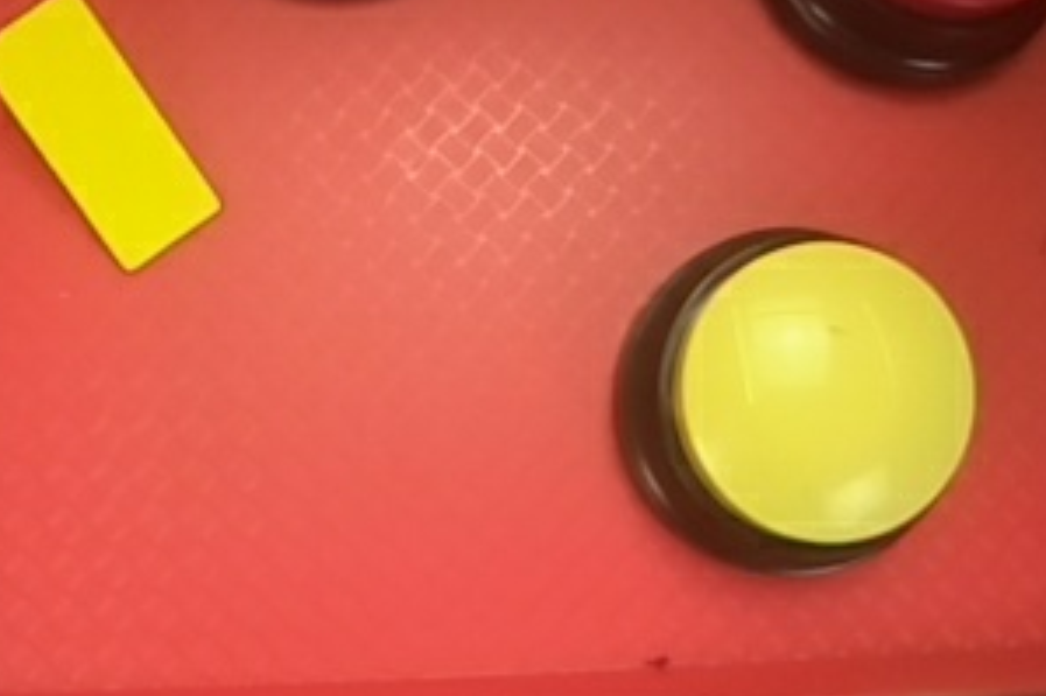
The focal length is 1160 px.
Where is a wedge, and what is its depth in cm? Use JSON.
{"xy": [96, 127], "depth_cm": 28.4}
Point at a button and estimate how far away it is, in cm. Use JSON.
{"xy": [813, 393], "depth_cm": 26.1}
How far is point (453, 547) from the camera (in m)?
0.292
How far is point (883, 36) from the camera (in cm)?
28.6
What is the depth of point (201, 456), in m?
0.293
